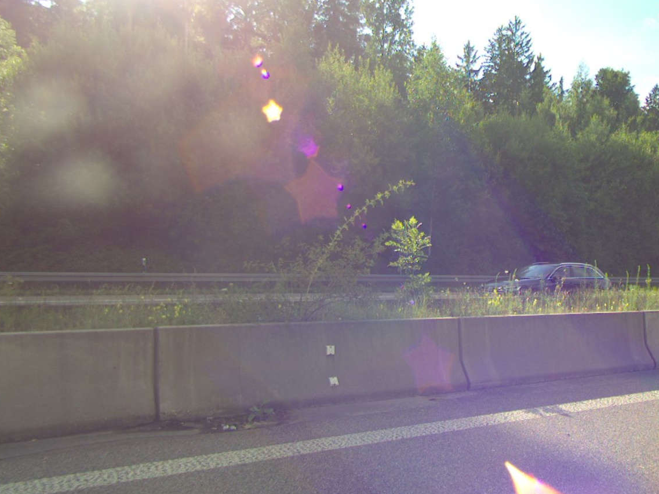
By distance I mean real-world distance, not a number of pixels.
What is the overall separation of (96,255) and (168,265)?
9.57 ft

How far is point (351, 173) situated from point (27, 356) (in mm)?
24101

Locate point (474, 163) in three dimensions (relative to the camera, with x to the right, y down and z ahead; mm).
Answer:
(8230, -4564, 31659)

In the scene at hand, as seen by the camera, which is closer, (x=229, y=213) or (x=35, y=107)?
(x=35, y=107)

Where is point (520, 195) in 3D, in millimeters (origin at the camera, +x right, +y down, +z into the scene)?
(12921, -3356, 37525)

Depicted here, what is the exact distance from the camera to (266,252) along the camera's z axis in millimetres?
29685

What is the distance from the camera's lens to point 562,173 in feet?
119

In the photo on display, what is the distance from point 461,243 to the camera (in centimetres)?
3364

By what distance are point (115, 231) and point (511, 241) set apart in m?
21.7

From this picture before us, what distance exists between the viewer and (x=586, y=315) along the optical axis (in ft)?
25.7

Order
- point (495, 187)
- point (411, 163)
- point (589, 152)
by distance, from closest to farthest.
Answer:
point (411, 163)
point (495, 187)
point (589, 152)

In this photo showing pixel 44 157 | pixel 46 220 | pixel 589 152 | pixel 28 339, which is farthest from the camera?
pixel 589 152

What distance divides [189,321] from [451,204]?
89.1 feet

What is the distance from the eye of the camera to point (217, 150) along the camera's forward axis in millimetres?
25929

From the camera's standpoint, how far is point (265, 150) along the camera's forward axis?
87.9 feet

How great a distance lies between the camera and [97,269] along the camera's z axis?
22.3 meters

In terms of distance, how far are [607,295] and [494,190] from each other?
24006 mm

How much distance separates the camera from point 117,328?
5.45 m

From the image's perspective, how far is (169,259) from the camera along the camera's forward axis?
26699 mm

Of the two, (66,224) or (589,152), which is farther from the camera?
(589,152)

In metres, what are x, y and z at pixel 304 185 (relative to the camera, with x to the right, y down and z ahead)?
(-1.17, -2.93, 28.60)

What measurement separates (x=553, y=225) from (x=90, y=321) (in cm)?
3279

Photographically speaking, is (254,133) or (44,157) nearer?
(44,157)
